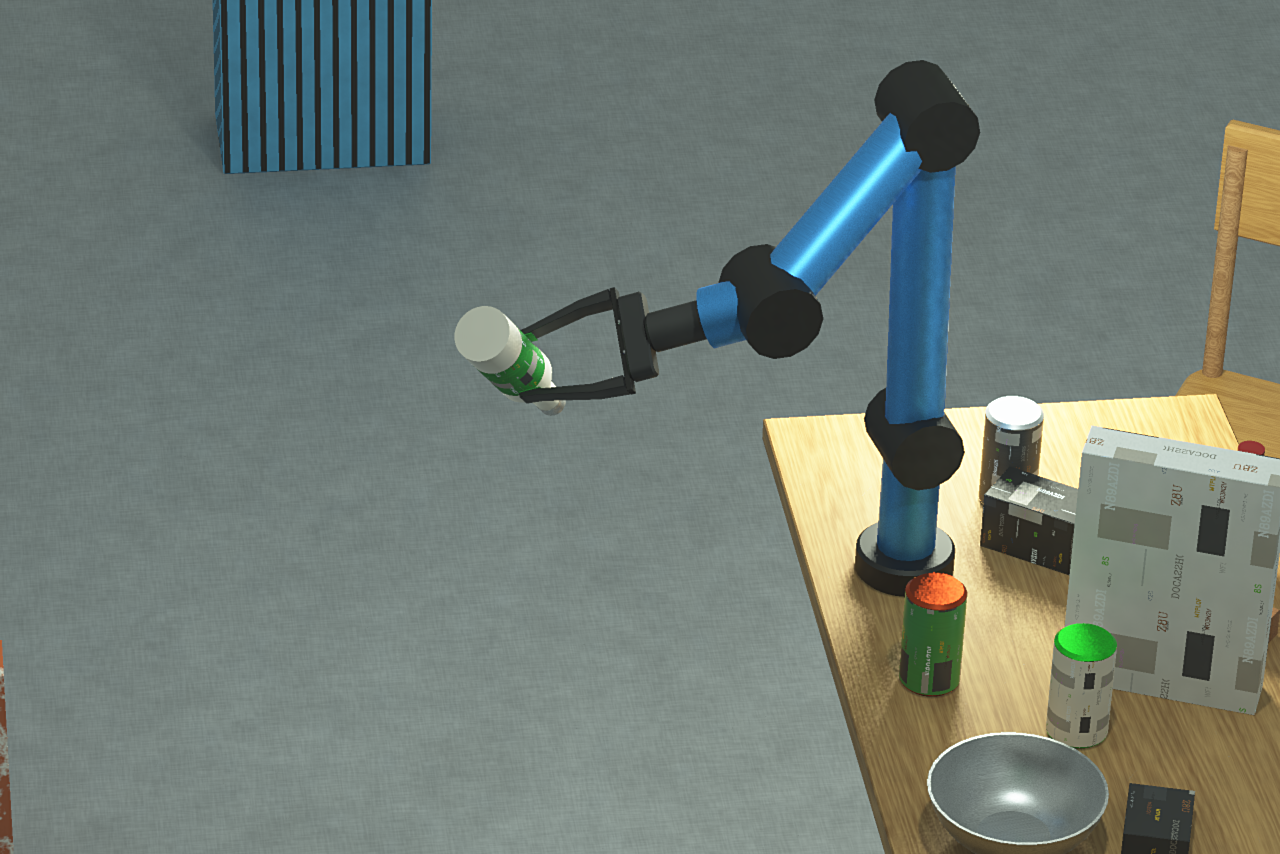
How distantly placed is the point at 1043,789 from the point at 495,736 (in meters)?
1.749

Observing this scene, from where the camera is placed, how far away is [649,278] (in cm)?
758.5

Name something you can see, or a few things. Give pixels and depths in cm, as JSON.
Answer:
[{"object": "can", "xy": [933, 634], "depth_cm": 505.0}]

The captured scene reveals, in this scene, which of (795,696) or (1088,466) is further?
(795,696)

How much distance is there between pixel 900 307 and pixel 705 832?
1511 mm

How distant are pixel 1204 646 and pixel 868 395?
7.521 ft

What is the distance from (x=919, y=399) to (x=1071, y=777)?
0.466 meters

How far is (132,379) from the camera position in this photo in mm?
7296

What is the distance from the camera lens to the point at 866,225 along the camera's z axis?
492.3 cm

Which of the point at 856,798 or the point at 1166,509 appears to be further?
the point at 856,798

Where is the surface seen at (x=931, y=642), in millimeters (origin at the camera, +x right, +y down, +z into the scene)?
(310, 229, 5056)

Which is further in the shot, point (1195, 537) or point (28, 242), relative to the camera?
point (28, 242)

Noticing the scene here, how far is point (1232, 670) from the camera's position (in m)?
5.066

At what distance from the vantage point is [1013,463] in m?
5.349

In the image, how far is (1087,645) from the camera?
16.338ft

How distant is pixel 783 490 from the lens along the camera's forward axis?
542.7 centimetres

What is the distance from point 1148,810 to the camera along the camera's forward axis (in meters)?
4.899

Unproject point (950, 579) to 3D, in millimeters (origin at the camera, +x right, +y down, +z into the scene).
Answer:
(331, 163, 5072)
